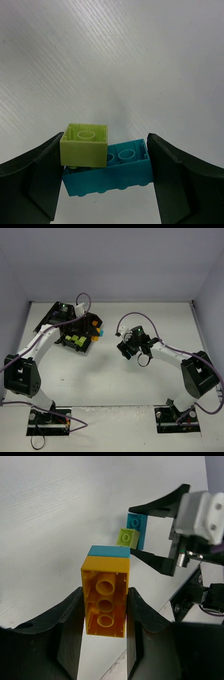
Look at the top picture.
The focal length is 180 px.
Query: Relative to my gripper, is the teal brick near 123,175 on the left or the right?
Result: right
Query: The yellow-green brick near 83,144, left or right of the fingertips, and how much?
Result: left: 0.016m
